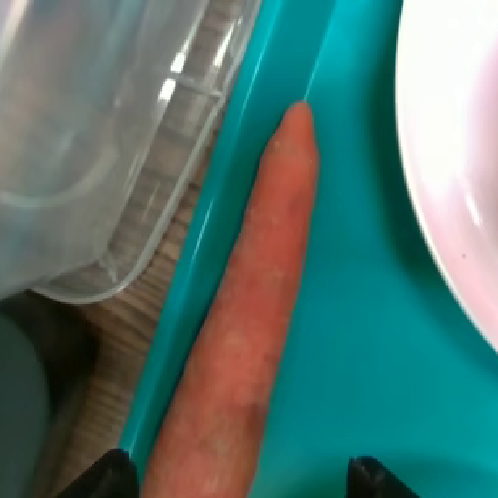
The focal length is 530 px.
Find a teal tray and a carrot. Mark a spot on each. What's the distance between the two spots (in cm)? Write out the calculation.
Teal tray: pixel (400, 393), depth: about 15.0 cm
Carrot: pixel (202, 463), depth: about 13.3 cm
Offset across the image: about 5.7 cm
Depth offset = 15.0 - 13.3 = 1.7 cm
Distance = sqrt(offset across the image^2 + depth offset^2) = sqrt(5.7^2 + 1.7^2) = 5.9 cm
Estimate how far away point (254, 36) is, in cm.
13.2
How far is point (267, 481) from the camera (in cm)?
16.0
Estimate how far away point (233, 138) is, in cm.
13.6
